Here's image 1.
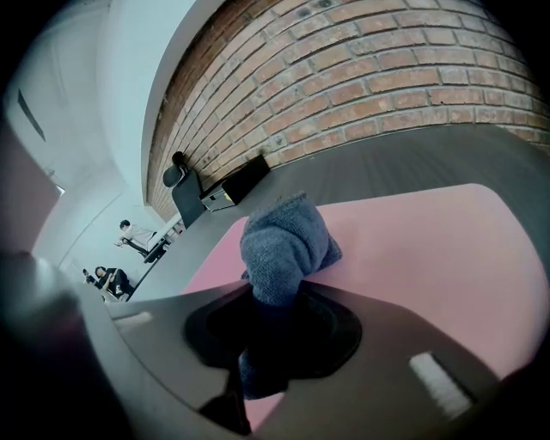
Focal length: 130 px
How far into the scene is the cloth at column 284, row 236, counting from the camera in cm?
8.7 centimetres
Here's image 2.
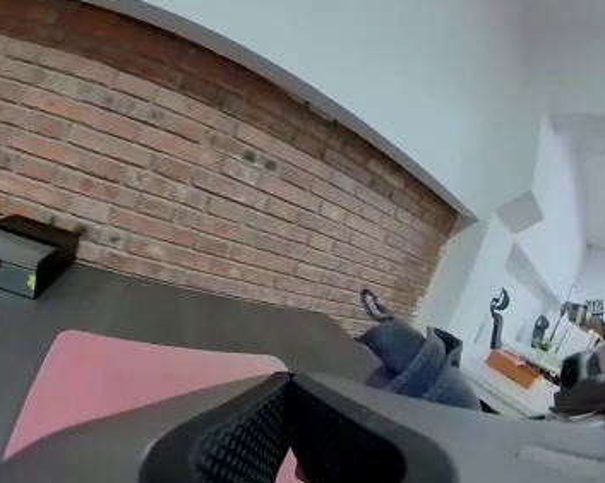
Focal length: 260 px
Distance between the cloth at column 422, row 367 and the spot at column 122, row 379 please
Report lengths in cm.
40.7 centimetres
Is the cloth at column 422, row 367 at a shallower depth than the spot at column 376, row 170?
yes
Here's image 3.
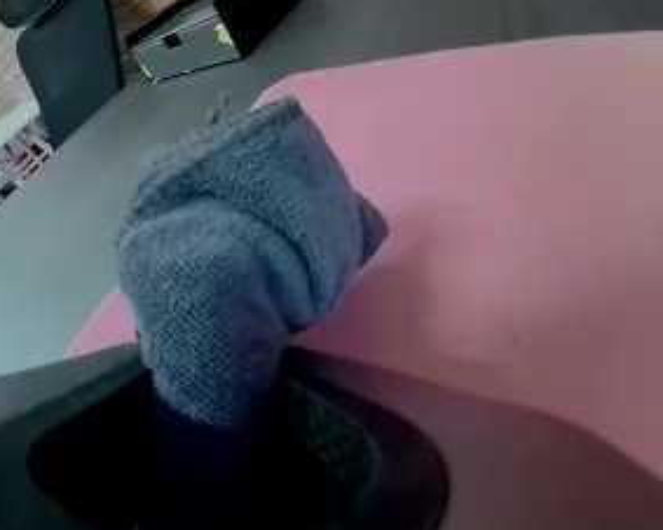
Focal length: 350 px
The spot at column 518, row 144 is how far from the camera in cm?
16.8 centimetres
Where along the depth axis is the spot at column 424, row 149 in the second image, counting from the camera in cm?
90.0 centimetres
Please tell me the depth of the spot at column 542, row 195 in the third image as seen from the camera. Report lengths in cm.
15.0 centimetres
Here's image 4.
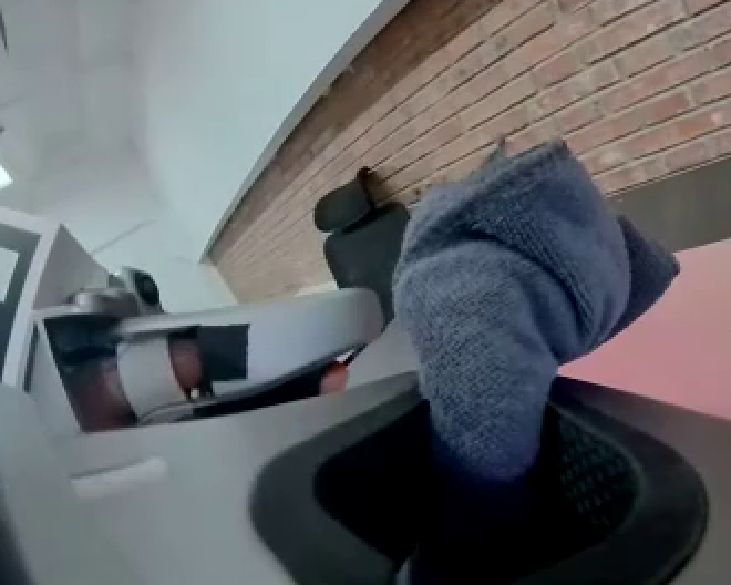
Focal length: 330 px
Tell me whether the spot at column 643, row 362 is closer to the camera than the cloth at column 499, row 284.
no
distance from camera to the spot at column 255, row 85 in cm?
118.2 centimetres
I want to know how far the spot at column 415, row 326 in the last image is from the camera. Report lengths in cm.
8.8 centimetres
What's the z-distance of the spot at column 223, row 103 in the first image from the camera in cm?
42.7 centimetres
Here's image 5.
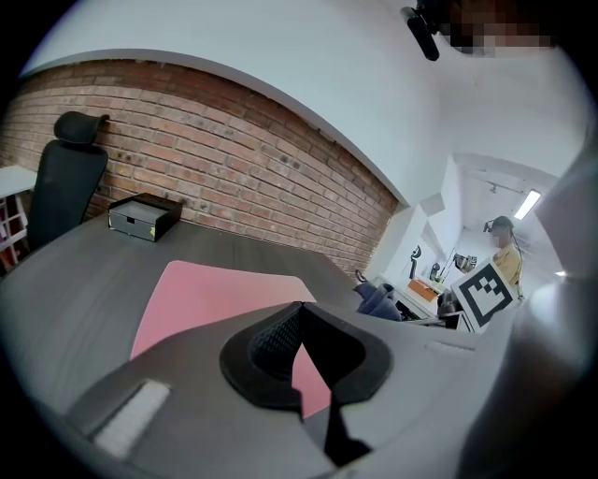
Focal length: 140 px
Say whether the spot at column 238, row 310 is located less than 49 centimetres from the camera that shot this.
yes
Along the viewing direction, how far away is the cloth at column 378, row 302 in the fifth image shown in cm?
17.4 centimetres
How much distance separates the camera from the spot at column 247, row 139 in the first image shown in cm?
50.8 centimetres
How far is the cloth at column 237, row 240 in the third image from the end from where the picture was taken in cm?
8.4 centimetres
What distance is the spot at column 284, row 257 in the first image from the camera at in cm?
8.0 centimetres
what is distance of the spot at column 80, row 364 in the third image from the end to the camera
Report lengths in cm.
7.5 centimetres
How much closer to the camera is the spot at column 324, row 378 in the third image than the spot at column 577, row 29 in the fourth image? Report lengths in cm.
35.7 centimetres
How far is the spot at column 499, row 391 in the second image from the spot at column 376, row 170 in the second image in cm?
102.6 centimetres
